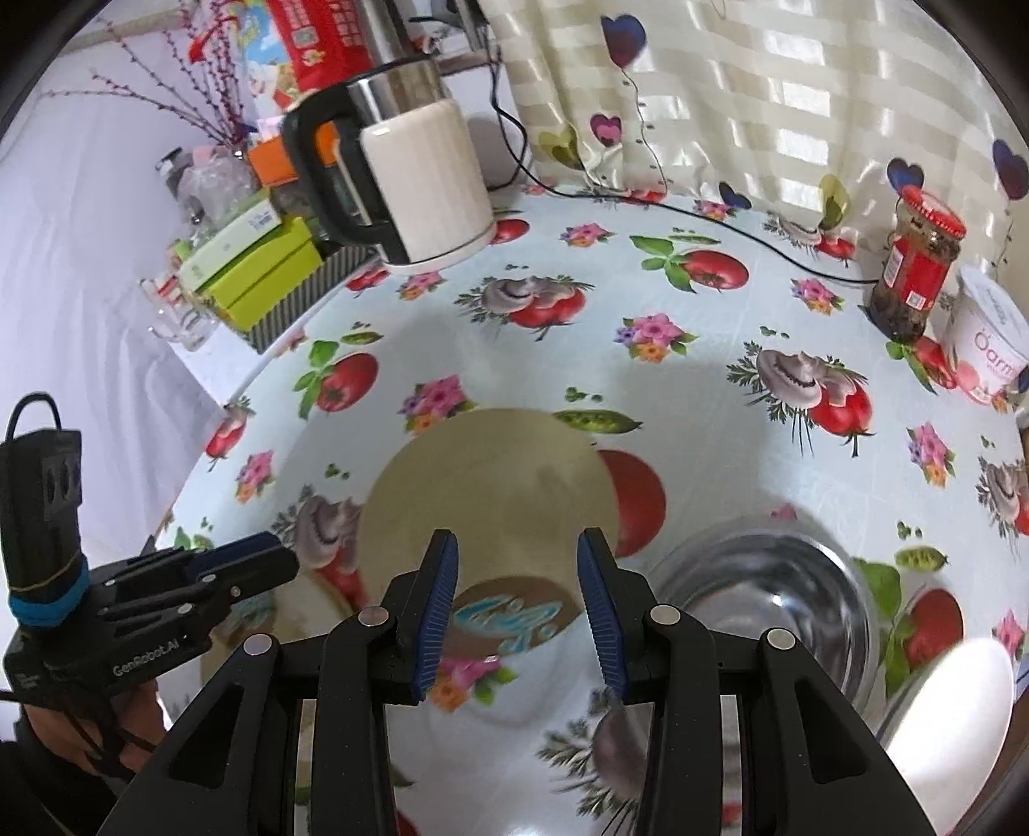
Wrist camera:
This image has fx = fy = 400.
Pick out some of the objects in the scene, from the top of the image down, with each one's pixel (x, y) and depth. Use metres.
- white electric kettle: [406, 156]; 0.295 m
- orange box: [269, 160]; 0.422 m
- green box: [253, 284]; 0.390 m
- round beige placemat: [517, 490]; 0.225 m
- metal bowl: [747, 578]; 0.151 m

